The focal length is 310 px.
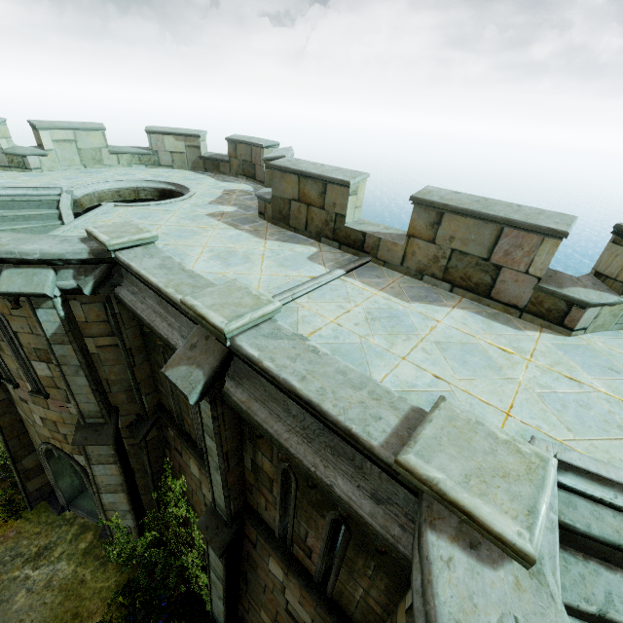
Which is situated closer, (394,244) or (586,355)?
(586,355)

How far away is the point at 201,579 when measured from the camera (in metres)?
9.33

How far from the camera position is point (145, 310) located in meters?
5.68

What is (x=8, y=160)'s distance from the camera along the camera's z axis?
417 inches

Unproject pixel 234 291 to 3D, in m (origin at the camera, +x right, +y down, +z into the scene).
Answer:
(-1.06, -0.27, 4.28)

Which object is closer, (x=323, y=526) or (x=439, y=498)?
(x=439, y=498)

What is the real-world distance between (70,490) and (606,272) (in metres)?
16.1

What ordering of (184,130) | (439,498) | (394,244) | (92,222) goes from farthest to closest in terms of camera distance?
(184,130)
(92,222)
(394,244)
(439,498)

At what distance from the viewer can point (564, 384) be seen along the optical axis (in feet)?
12.5

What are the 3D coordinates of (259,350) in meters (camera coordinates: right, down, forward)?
(-0.61, 0.46, 3.63)

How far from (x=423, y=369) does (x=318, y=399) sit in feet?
4.97

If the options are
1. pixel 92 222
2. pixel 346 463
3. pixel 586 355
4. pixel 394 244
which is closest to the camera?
pixel 346 463

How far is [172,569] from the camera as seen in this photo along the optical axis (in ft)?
32.2

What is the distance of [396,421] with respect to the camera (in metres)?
2.94

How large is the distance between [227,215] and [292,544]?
764cm

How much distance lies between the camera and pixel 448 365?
393 cm

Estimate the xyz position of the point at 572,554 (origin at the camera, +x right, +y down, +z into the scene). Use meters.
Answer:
(2.25, 2.09, 2.68)

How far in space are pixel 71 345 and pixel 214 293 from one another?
4624 millimetres

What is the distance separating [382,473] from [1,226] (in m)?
11.3

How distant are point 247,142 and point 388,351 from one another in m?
10.9

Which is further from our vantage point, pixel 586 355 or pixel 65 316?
pixel 65 316

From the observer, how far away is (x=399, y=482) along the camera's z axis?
8.94 feet

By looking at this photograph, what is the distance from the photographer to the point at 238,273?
563cm
